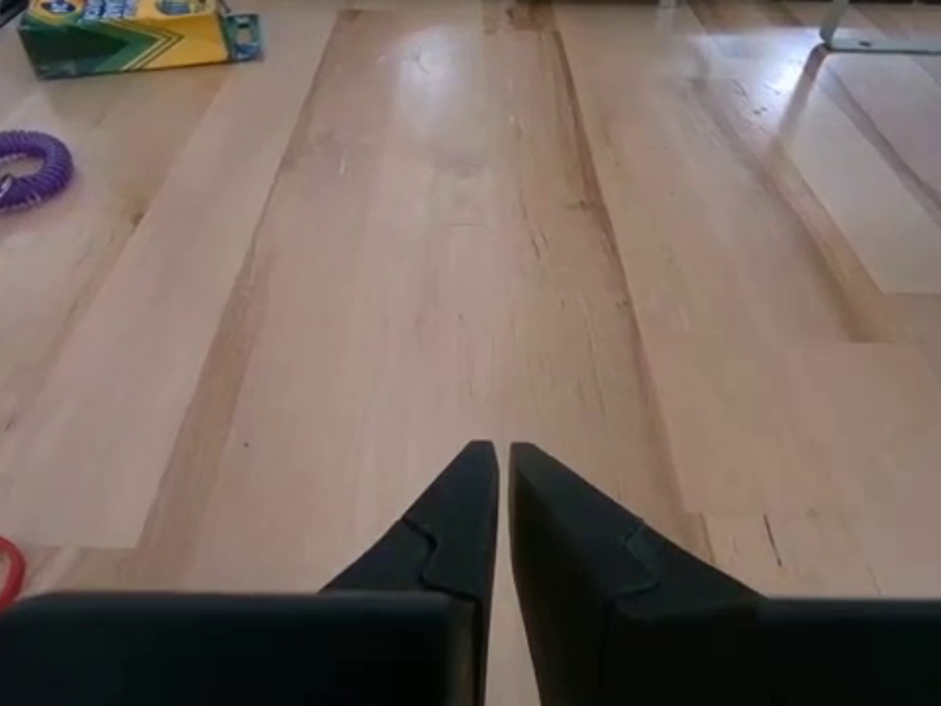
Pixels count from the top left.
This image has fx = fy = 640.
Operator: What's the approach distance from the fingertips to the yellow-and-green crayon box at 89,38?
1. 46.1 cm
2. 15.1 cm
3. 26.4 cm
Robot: 3.
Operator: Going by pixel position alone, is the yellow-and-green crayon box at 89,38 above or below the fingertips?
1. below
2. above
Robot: 2.
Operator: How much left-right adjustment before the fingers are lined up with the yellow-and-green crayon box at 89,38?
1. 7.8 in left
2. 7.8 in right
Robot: 1.
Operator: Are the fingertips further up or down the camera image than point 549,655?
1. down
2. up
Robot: 2.
